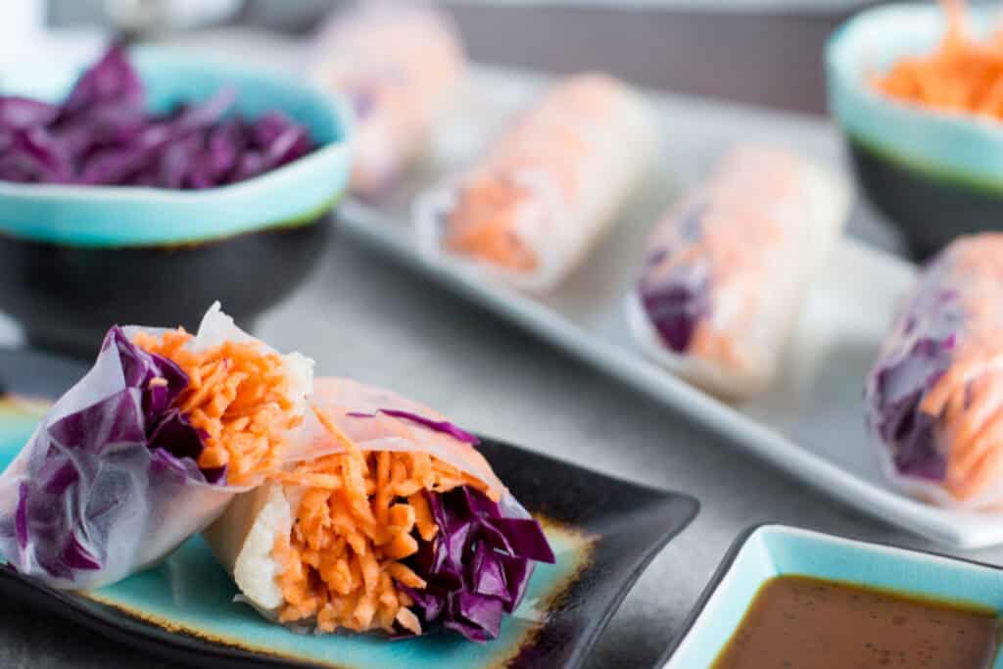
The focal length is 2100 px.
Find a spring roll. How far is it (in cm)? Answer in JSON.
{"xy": [380, 526], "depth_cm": 37.3}
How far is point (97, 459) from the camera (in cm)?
37.1
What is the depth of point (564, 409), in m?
0.50
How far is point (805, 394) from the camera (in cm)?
50.3
